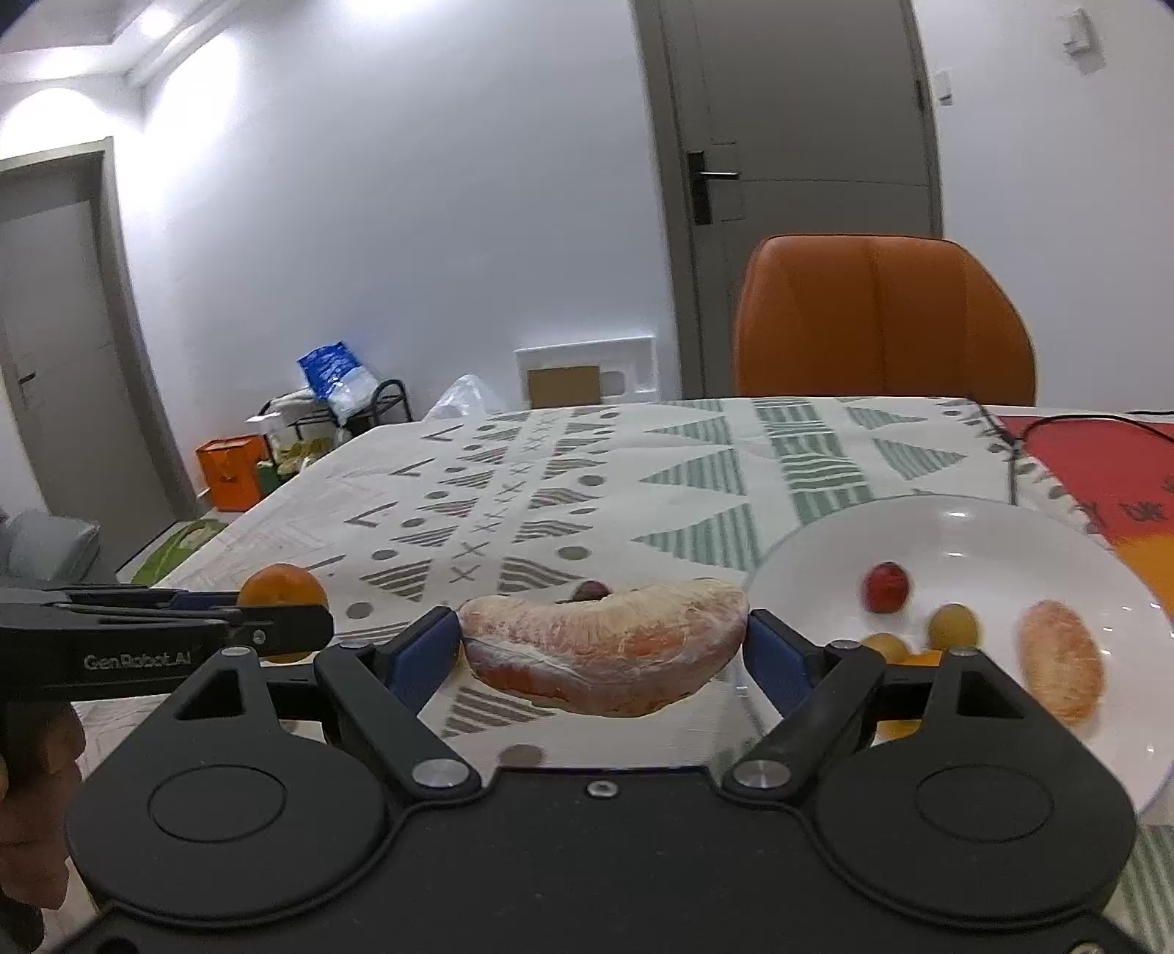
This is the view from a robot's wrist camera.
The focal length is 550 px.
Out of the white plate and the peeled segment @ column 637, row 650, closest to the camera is the peeled segment.
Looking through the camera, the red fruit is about 224 millimeters away.
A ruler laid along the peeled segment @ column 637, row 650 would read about 67 millimeters.
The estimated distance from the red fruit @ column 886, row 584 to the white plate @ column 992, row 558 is 68 millimeters.
